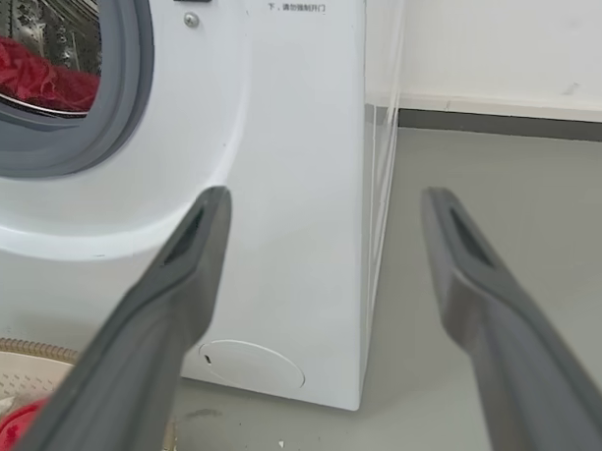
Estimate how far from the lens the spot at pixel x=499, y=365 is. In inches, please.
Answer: Somewhere near 2.9 inches.
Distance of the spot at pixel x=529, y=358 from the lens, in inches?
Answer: It's 2.8 inches away.
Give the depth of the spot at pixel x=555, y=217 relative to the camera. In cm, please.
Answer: 77.9 centimetres, roughly.
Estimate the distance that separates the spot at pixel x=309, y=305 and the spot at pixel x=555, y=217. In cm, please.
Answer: I get 54.5 centimetres.
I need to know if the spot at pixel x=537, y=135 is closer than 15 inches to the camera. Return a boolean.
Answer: False
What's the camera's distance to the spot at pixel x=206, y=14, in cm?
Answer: It's 27.2 centimetres away.
